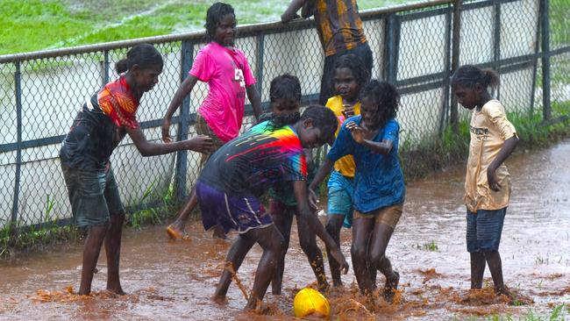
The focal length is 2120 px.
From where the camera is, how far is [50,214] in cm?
1694

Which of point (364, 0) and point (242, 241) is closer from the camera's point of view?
point (242, 241)

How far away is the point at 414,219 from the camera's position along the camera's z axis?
737 inches

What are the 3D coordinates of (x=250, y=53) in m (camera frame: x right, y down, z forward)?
(-0.31, -0.96, 19.06)

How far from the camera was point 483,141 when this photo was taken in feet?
44.7

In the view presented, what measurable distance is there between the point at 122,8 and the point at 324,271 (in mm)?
24243

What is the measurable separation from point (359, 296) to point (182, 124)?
529 cm

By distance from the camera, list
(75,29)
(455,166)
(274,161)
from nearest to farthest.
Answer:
(274,161) < (455,166) < (75,29)

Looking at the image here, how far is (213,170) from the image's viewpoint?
12875 millimetres

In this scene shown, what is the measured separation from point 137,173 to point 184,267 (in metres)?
2.48

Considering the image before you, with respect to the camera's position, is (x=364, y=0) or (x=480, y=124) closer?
(x=480, y=124)

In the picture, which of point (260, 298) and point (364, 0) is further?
point (364, 0)

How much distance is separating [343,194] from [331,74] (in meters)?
4.13

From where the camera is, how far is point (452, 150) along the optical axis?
22469 millimetres

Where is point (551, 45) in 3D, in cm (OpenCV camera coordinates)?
(313, -135, 2492)

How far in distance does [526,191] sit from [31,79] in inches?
231

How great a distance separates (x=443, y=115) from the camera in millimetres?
22703

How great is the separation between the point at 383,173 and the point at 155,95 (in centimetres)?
516

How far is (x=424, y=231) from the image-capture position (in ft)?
58.7

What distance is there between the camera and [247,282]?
14914 millimetres

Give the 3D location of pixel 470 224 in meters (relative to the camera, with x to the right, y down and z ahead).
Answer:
(1.21, 0.42, 13.90)

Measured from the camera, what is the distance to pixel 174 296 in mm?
14336

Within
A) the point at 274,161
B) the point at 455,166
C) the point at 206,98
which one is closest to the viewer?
the point at 274,161
